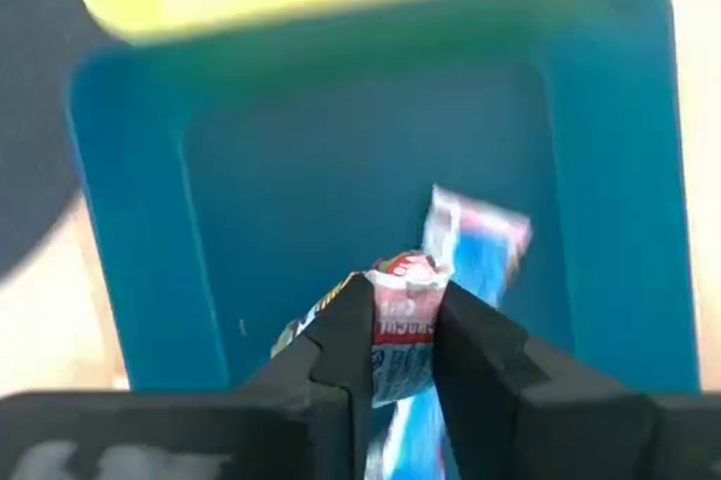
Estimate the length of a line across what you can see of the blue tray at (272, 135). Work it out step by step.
True size ≈ 18.5 cm
Edge pixels: (95, 222), (682, 179)
Size in the image = √((682 - 95)² + (222 - 179)²) = 589 px
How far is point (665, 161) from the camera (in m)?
0.142
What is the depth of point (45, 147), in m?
0.206
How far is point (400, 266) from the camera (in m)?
0.094
